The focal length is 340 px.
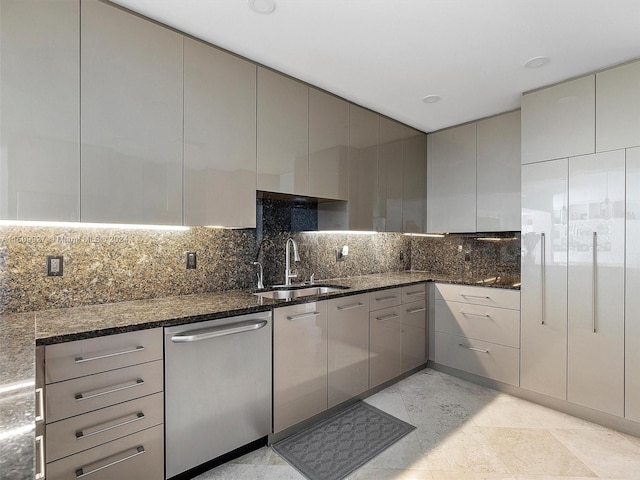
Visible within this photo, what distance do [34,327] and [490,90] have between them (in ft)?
11.2

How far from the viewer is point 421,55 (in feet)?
7.49

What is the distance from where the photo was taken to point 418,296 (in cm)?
332

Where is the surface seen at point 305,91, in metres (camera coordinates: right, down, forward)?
(-0.11, -1.17, 2.68)

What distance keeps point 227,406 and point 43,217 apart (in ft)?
4.46

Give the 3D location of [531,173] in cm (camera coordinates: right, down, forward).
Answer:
(175, -55, 282)

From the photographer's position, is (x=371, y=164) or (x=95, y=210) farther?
(x=371, y=164)

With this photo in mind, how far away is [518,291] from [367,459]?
1.84 meters

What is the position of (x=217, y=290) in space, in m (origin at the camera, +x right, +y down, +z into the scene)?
(-0.76, 0.37, 2.53)

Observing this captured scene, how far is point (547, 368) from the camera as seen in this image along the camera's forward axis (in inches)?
107

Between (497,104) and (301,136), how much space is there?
188 centimetres

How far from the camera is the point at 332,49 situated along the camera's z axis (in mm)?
2225

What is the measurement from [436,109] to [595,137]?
1.27 metres

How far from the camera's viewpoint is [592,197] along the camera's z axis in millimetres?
2498

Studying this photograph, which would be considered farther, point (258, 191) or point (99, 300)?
point (258, 191)

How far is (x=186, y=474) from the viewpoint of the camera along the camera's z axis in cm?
184

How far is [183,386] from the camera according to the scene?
5.86 ft

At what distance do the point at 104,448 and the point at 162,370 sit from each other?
0.38 m

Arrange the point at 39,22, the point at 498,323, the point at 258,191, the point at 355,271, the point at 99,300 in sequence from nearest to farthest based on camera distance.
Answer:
the point at 39,22 → the point at 99,300 → the point at 258,191 → the point at 498,323 → the point at 355,271

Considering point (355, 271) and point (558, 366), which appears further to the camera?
point (355, 271)

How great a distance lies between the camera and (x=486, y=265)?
3678 millimetres

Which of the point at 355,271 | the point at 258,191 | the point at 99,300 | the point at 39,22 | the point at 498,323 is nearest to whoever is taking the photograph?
the point at 39,22

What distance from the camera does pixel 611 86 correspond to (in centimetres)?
242
